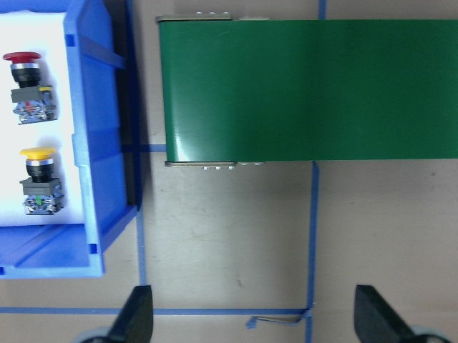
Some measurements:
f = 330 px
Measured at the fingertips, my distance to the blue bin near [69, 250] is 11 in.
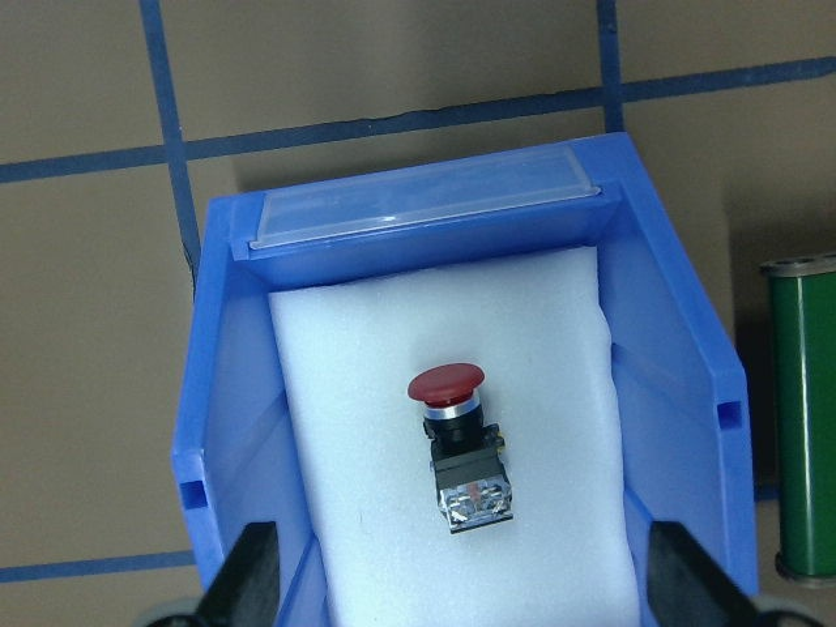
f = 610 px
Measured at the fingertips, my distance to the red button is 5 in.
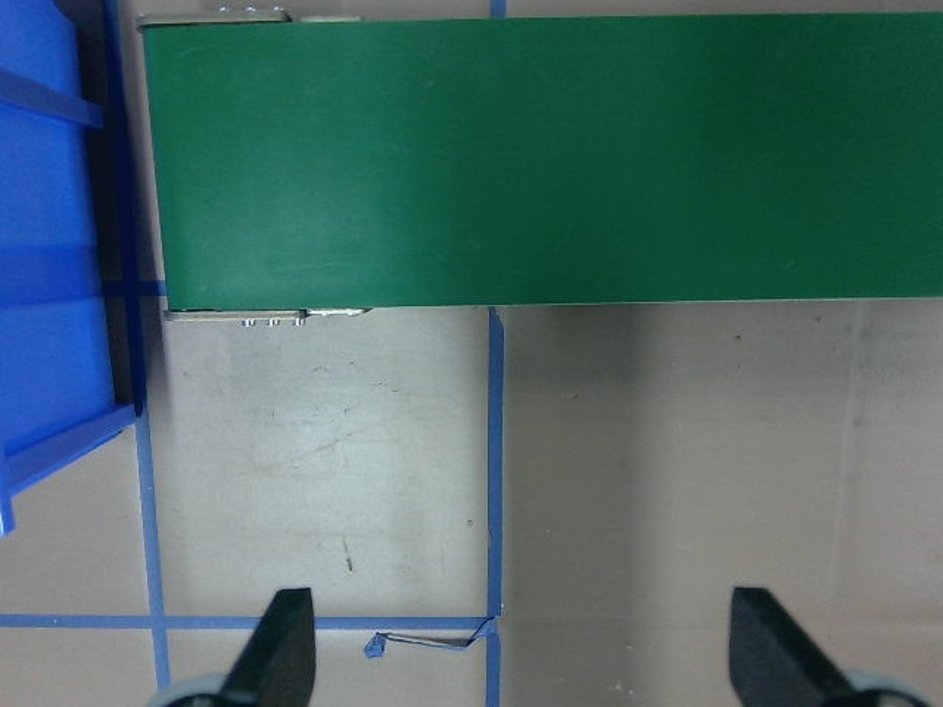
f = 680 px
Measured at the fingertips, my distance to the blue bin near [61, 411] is 13 in.
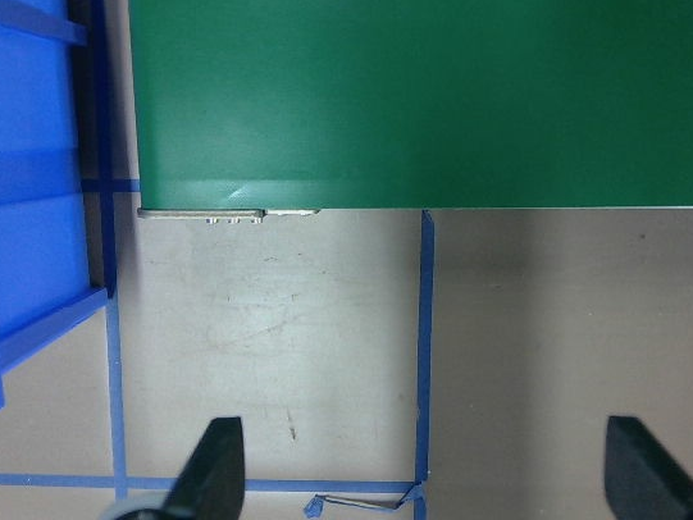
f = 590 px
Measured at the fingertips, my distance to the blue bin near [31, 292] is 12 in.
